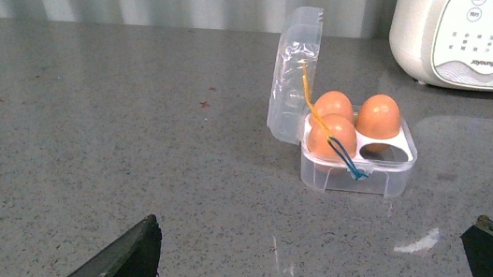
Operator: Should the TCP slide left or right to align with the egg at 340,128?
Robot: Right.
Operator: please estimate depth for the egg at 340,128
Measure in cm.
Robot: 31.4 cm.
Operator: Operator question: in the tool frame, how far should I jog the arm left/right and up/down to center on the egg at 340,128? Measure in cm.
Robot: Right 4.3 cm, then down 7.2 cm.
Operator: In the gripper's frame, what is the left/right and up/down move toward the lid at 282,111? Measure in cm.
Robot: Left 0.5 cm, then down 6.4 cm.
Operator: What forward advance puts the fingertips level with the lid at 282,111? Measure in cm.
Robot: 22.1 cm.
